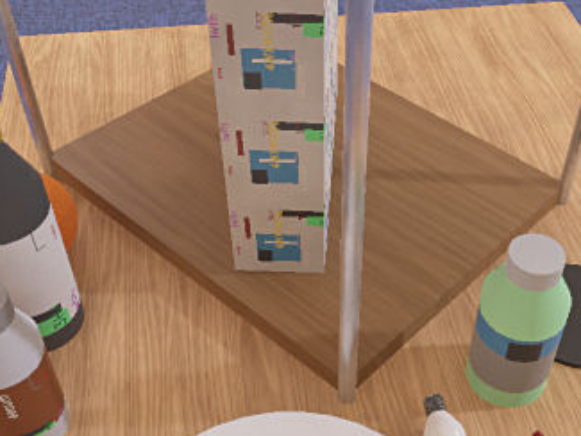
Prompt: Could you work out the distance between the spot at pixel (x=397, y=242) and the bottle located at (x=4, y=220)? A rough figure will do. Spell it out.
Response: ten inches

Prompt: From the camera's point of view, which is nearer: the spot at pixel (x=192, y=20) or the bottle located at (x=4, y=220)?
Response: the bottle located at (x=4, y=220)

Prompt: Report the depth value at the bulb located at (x=442, y=429). A rough figure will do. Spell it out.
Response: seventeen inches

Prompt: Depth to the spot at pixel (x=8, y=326), please. A rough figure will do. Spell it out.
Response: sixteen inches

Prompt: Report the depth value at the spot at pixel (x=508, y=401). A rough figure will do. Spell it out.
Response: nineteen inches

